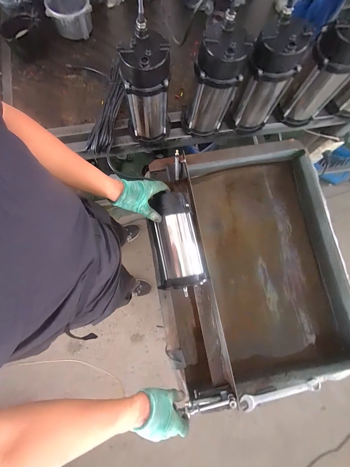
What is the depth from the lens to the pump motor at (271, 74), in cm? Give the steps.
Opposite edges: (298, 19), (237, 131)
True span parallel to the image plane ≈ 37.1 cm
Span in pixels = √((298 − 237)² + (131 − 19)²) = 128 px
Focal length ≈ 200 px
Depth = focal length × true span ÷ span in pixels = 200 × 37.1 ÷ 128 = 58.0 cm
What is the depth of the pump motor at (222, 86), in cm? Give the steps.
Opposite edges: (232, 23), (198, 136)
True span parallel to the image plane ≈ 33.6 cm
Span in pixels = √((232 − 198)² + (136 − 23)²) = 118 px
Depth = focal length × true span ÷ span in pixels = 200 × 33.6 ÷ 118 = 56.9 cm
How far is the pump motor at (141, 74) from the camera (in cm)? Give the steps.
Opposite edges: (142, 22), (149, 142)
True span parallel to the image plane ≈ 33.6 cm
Span in pixels = √((149 − 142)² + (142 − 22)²) = 120 px
Depth = focal length × true span ÷ span in pixels = 200 × 33.6 ÷ 120 = 56.0 cm
